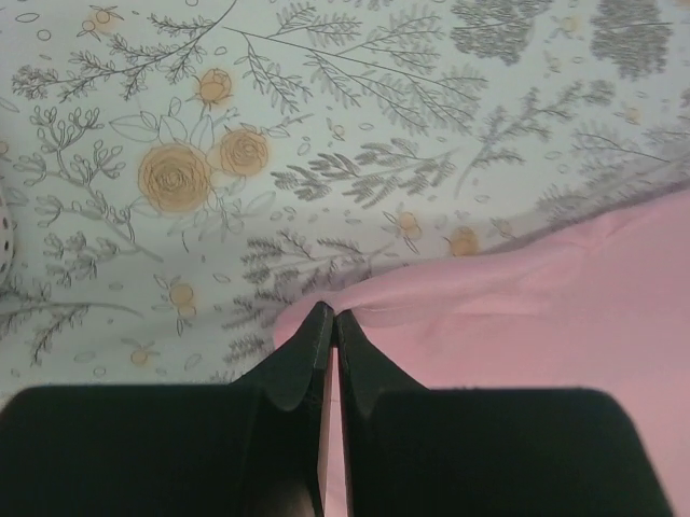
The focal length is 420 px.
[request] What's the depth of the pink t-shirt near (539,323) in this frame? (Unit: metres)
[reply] around 0.280 metres
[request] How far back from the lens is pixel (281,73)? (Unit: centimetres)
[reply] around 24.1 centimetres
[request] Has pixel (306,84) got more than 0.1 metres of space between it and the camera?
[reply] yes
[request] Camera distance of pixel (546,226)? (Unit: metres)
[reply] around 0.270 metres
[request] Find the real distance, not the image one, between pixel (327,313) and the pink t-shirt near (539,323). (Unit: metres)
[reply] around 0.204 metres
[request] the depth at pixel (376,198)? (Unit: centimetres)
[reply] around 25.3 centimetres
